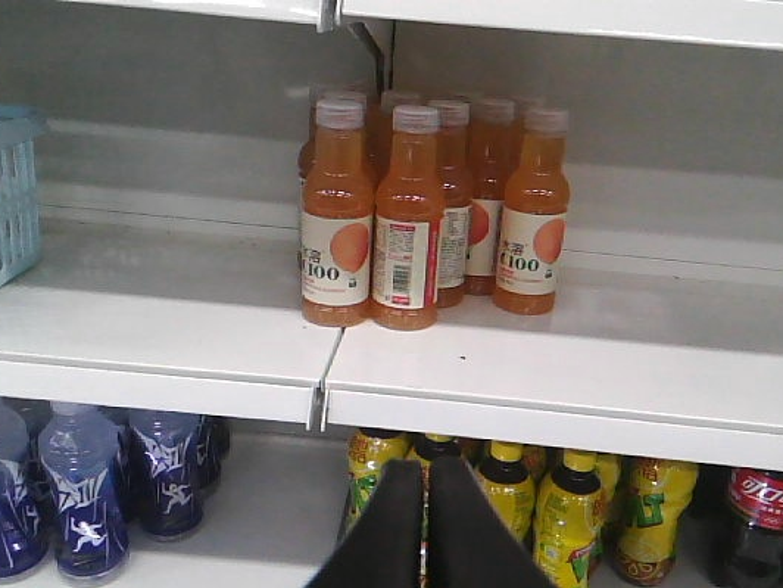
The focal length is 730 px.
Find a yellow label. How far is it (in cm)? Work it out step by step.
Location: (567, 522)
Edges: (535, 535), (594, 546)
Span in the image = √((594 - 535)² + (546 - 535)²) = 60 px
Physical span ≈ 5.7 cm
Distance = focal length · physical span / span in the image = 730 · 5.7 / 60 = 69.3 cm
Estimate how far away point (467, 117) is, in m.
0.681
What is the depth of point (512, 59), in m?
0.798
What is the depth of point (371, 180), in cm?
65.4
